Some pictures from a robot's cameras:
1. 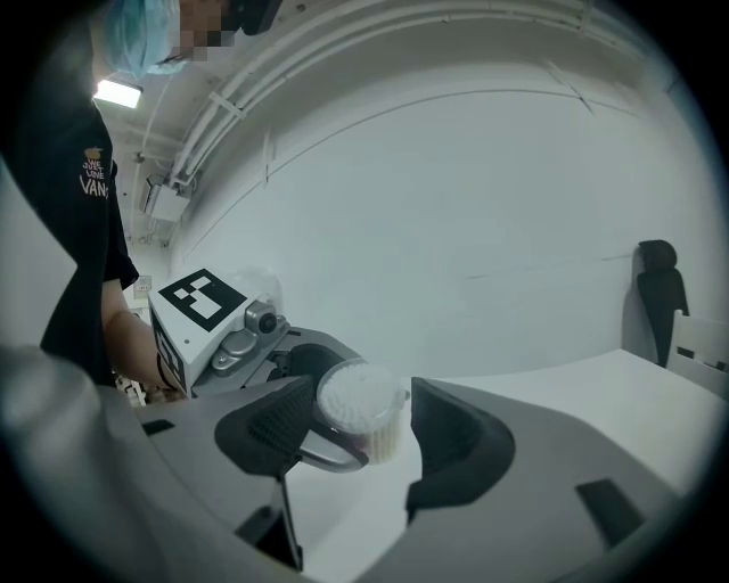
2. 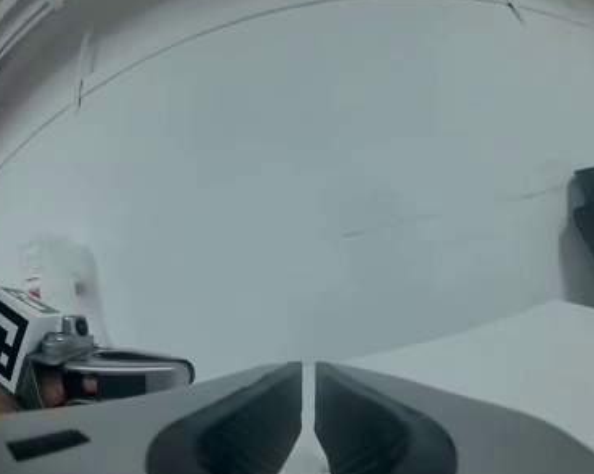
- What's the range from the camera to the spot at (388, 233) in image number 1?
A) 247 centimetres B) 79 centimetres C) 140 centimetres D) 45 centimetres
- B) 79 centimetres
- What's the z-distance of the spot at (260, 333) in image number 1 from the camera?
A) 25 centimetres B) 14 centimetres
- B) 14 centimetres
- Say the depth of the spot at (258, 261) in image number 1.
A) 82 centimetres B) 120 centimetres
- B) 120 centimetres
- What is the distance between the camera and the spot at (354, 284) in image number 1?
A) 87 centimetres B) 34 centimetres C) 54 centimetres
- A) 87 centimetres
